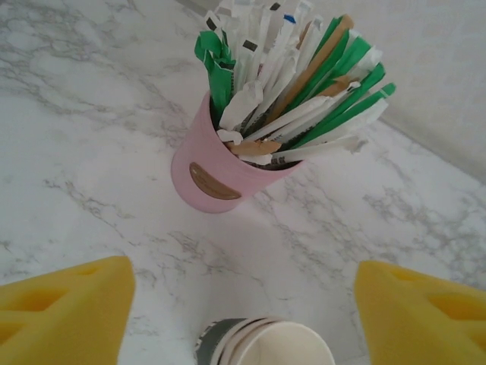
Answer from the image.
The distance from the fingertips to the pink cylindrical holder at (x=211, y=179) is 18 cm.
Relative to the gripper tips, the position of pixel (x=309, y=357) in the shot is lower.
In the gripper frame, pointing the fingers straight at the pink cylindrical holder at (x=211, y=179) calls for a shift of 3 cm left and 6 cm down.
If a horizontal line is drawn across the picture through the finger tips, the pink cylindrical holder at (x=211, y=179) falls above it.
